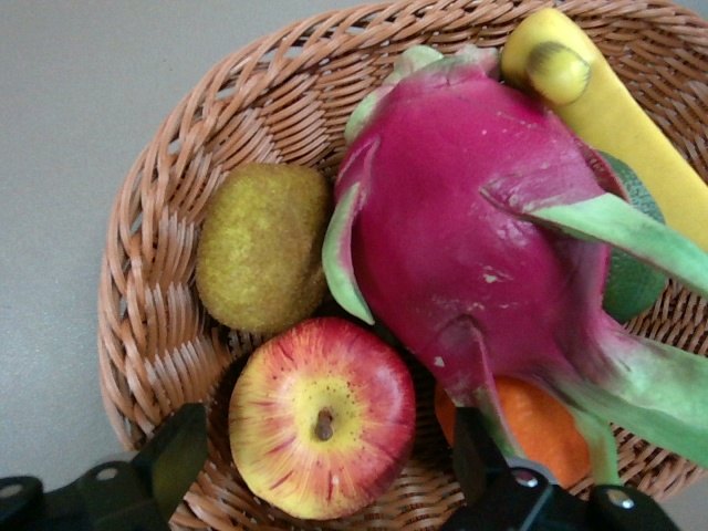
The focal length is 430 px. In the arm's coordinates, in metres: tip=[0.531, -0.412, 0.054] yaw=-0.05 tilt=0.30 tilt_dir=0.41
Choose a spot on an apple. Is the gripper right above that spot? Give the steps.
Apple: at (322, 417)
Spot straight below the gripper: (330, 432)
Offset right in the image ~ -0.006 m
Offset up in the image ~ 0.011 m
Image right, in the arm's axes = (cos(yaw), sin(yaw)) = (cos(-0.05), sin(-0.05)) = (0.999, -0.050)
Image up, in the arm's axes = (-sin(yaw), cos(yaw)) = (0.050, 0.999)
Move = offset right * image right + offset up * image up = -0.006 * (0.999, -0.050) + 0.011 * (0.050, 0.999) = (-0.005, 0.011) m
New position = tip + move = (0.531, -0.412) + (-0.005, 0.011) = (0.526, -0.401) m
Distance to move = sqrt((-0.005)**2 + 0.011**2) = 0.012 m
Lined up (within 0.02 m)? 0.012 < 0.02, so yes
